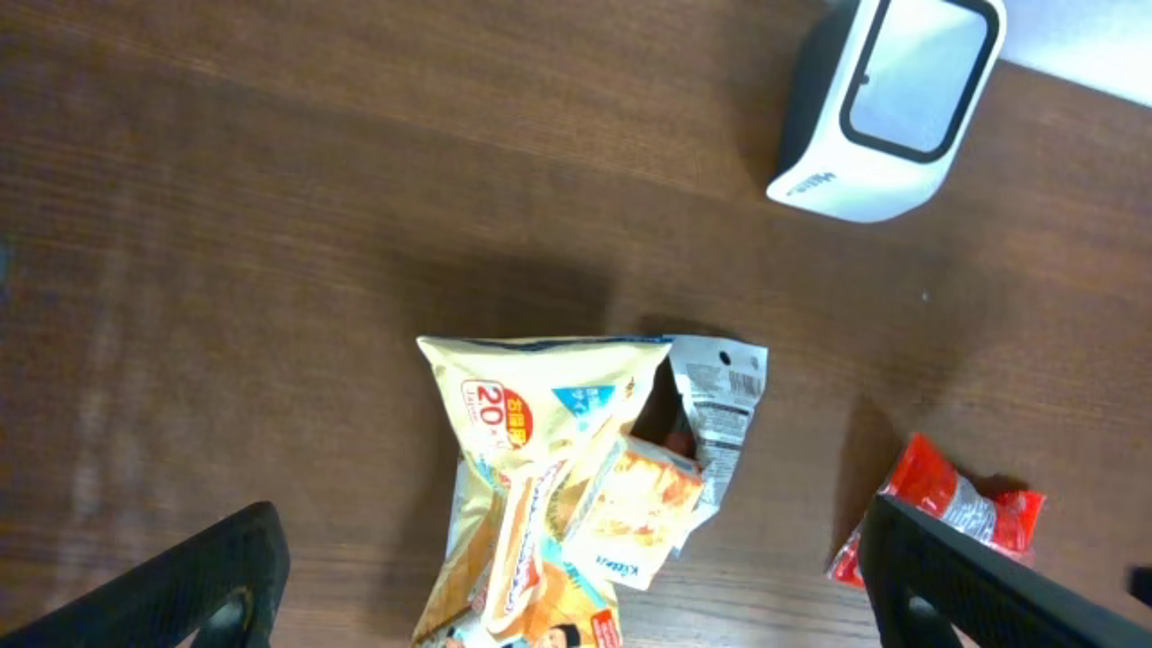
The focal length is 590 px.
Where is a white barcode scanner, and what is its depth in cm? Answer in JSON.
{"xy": [897, 54], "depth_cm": 31.3}
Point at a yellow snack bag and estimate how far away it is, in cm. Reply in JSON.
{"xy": [546, 396], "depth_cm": 28.5}
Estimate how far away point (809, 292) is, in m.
0.391
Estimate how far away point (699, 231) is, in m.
0.375
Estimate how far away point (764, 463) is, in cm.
38.5
